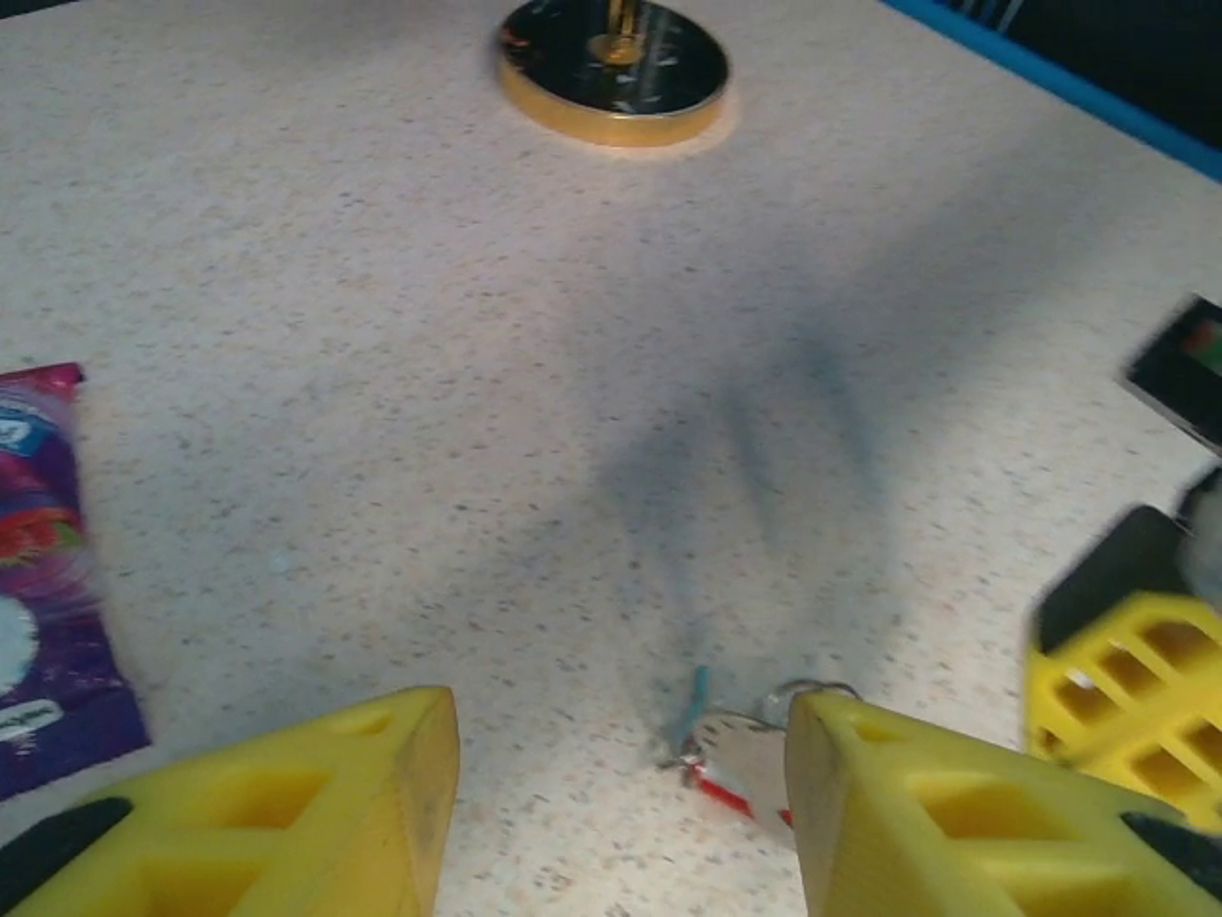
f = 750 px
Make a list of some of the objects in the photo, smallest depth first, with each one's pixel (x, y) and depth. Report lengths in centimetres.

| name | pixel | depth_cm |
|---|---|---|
| black electronic device | [1179, 371] | 13.2 |
| yellow black plastic object | [1123, 677] | 15.0 |
| purple snack packet | [65, 703] | 23.3 |
| keychain | [736, 759] | 24.6 |
| round gold black base | [556, 63] | 46.7 |

